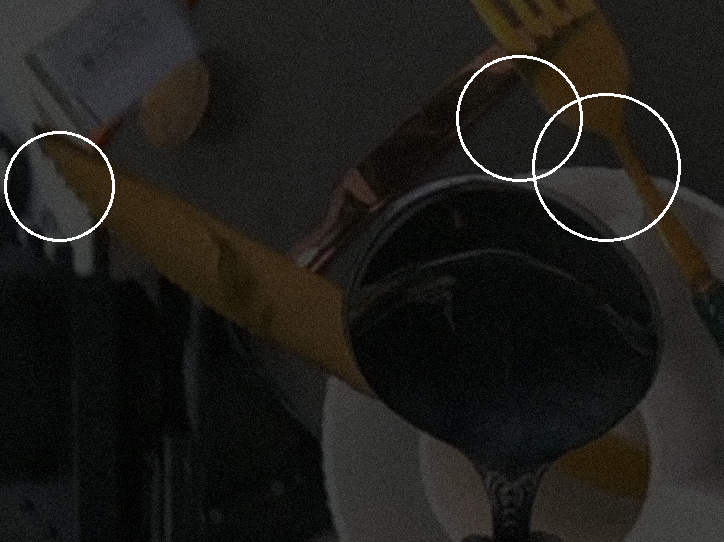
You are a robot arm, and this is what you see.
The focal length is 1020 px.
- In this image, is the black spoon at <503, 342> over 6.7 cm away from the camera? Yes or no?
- yes
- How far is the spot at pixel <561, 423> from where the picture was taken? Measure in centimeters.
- Its depth is about 13.3 cm.
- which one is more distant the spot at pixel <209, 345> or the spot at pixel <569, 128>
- That would be the spot at pixel <569, 128>.
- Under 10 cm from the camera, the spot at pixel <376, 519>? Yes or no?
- no
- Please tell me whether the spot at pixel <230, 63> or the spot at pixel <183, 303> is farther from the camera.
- I'd go with the spot at pixel <230, 63>.
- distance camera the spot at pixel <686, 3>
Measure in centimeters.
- Maybe 35.2 cm.
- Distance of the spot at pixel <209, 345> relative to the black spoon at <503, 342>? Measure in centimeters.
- I'd say 14.6 cm.
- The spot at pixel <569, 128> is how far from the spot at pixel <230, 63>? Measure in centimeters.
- They're about 14.9 cm apart.
